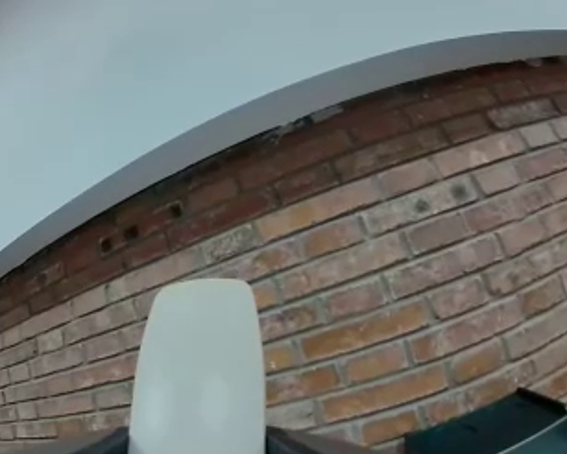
[request] Determine whether the spot at (x=274, y=107) is positioned at a distance of less than 20cm from the camera.
A: No
B: Yes
[reply] A
[request] Quick sanity check: the spot at (x=373, y=257) more than 31cm out from the camera?
A: No
B: Yes
[reply] B
[request] Find the depth of the spot at (x=91, y=405).
A: 116.7cm
B: 46.0cm
C: 73.2cm
D: 28.8cm
[reply] B
